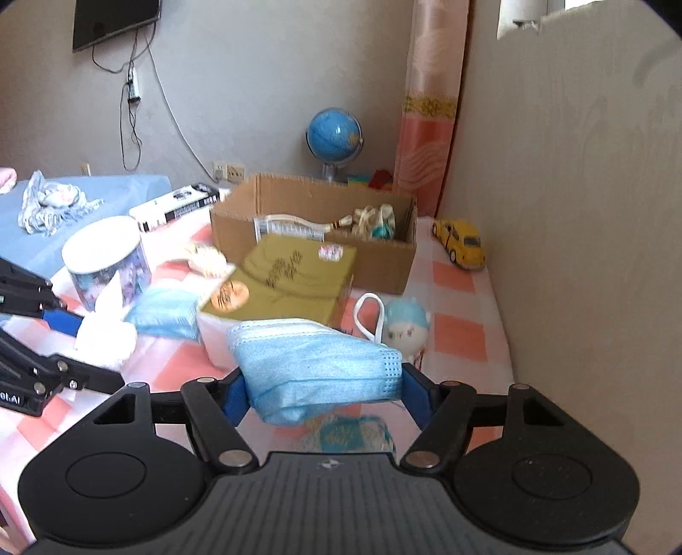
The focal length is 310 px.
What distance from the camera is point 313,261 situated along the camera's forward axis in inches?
10.69

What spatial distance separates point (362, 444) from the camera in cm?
18.1

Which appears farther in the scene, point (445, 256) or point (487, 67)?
point (487, 67)

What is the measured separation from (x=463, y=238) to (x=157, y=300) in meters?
0.37

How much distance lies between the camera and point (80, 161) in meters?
1.46

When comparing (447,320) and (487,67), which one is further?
(487,67)

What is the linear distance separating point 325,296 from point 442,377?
4.85 inches

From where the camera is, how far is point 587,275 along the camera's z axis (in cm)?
18.0

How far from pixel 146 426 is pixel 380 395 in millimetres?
83

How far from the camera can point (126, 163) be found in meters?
1.43

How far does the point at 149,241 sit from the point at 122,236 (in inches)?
5.28

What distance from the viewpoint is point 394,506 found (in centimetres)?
4.3

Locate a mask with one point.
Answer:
(316, 363)

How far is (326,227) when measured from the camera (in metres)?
0.44

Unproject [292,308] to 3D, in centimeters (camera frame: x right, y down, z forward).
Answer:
(-2.7, 1.1, 22.5)

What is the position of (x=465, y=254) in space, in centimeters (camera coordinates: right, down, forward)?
(17.8, -4.9, 39.0)

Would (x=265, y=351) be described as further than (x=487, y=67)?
No

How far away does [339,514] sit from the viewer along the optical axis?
0.04 meters
